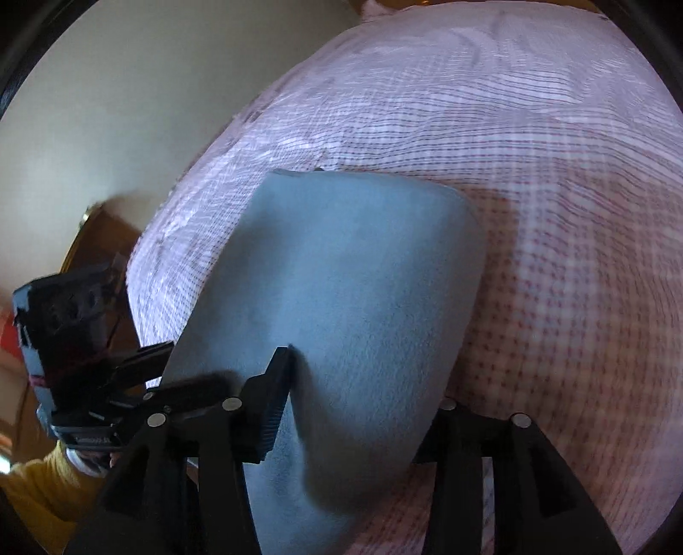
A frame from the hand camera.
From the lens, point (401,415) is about 6.9 centimeters away.
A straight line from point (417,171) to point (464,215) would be 6.4 centimeters long.
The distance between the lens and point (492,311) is 8.3 centimeters.
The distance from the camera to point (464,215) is 8.1 centimeters.
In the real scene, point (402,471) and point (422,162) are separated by 14.8 centimeters, point to point.
